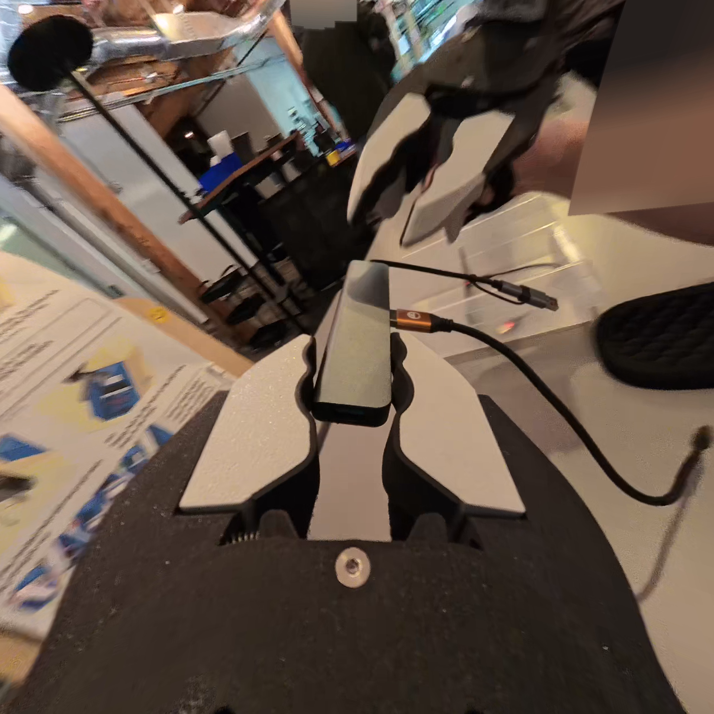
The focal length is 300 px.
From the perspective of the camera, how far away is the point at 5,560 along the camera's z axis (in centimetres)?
24.8

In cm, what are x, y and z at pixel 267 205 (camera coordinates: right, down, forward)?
(-47.0, -79.5, 156.8)

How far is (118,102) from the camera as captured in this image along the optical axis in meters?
4.260

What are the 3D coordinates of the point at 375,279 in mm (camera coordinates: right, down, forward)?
(11, -45, 172)

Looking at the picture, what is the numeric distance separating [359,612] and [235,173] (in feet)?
8.139

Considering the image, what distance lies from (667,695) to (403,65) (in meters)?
6.854

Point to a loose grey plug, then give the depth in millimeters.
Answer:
[533,297], 257 millimeters

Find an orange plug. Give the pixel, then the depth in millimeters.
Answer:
[412, 320], 156 millimeters

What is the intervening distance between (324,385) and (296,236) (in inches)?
66.31

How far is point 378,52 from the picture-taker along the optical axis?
4.503 feet

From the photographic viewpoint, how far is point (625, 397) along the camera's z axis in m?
0.306

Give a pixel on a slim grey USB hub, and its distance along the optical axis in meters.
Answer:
[355, 309], 0.153 meters

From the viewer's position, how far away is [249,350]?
3.070m

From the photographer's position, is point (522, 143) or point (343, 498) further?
point (343, 498)

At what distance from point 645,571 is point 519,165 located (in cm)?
31.6

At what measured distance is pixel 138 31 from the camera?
3.171 metres

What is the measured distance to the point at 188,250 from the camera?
4.911 meters

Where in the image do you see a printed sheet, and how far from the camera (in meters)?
(97, 386), 0.326 meters

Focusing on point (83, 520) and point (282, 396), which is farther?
point (83, 520)

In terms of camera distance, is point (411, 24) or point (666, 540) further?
point (411, 24)

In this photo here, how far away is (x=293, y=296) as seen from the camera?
2746 mm

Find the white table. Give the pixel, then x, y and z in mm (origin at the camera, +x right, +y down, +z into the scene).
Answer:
(547, 480), at (43, 28, 68)
